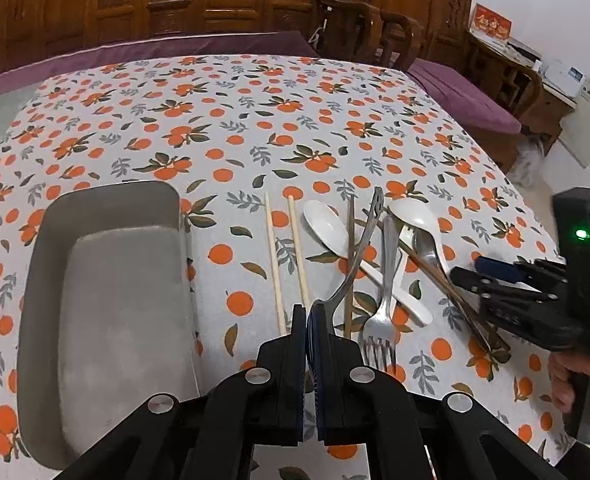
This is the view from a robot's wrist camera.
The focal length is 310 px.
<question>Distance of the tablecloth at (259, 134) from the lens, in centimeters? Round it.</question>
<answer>38</answer>
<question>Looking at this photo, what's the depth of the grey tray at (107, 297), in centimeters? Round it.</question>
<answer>22</answer>
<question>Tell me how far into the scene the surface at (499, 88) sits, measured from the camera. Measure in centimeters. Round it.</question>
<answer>105</answer>
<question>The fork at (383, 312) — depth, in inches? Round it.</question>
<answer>10</answer>
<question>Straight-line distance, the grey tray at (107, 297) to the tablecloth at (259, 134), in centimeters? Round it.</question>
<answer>27</answer>
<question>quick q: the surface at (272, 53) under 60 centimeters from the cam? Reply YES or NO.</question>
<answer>NO</answer>
